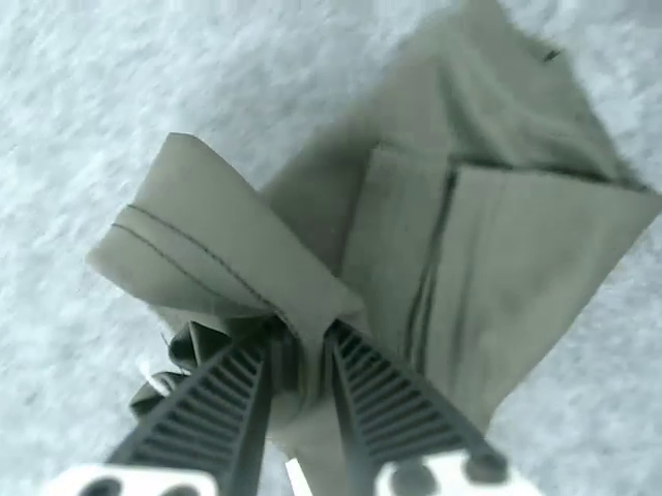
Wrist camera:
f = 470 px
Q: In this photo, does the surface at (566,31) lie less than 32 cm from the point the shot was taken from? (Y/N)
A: Y.
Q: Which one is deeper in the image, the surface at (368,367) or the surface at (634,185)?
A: The surface at (634,185).
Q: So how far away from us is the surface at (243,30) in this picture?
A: About 22.4 cm.
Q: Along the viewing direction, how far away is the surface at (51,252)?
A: About 22.9 cm.
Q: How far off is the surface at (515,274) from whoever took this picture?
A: About 18.8 cm.
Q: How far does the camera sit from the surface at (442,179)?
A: About 19.3 cm.
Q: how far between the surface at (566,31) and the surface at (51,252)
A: About 26.3 cm.
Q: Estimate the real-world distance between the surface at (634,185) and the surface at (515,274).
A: About 6.8 cm.
